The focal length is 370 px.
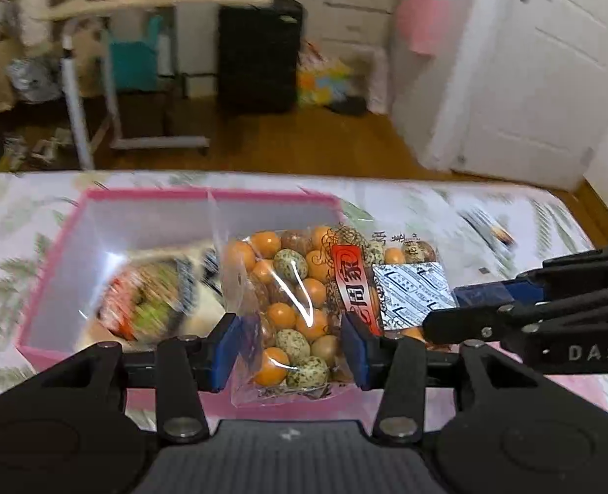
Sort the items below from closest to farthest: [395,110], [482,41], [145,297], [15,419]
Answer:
[15,419]
[145,297]
[482,41]
[395,110]

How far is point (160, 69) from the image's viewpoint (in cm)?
139.9

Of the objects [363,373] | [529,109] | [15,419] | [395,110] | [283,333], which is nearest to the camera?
[15,419]

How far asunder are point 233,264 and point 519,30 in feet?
4.758

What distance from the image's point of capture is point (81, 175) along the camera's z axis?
21.07 inches

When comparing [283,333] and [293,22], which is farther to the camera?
[293,22]

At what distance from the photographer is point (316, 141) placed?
151.6 centimetres

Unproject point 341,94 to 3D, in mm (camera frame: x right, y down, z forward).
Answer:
(197, -777, 1771)

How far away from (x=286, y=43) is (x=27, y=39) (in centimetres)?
104.1

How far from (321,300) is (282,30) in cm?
146.4

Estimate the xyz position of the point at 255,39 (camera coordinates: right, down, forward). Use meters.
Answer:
(-0.190, -0.847, 1.325)

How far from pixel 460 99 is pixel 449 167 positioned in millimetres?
324

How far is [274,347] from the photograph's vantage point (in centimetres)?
15.6

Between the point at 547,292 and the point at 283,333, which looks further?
the point at 547,292

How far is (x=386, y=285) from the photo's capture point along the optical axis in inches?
7.48

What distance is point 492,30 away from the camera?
40.84 inches

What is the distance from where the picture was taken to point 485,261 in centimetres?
49.8

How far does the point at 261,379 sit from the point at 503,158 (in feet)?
5.459

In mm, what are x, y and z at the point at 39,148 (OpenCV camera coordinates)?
(-1050, -387, 1147)

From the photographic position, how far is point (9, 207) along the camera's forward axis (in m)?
0.464

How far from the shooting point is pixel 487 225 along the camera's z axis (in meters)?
0.524

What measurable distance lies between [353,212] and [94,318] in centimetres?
37.9

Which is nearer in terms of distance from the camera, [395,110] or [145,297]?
[145,297]
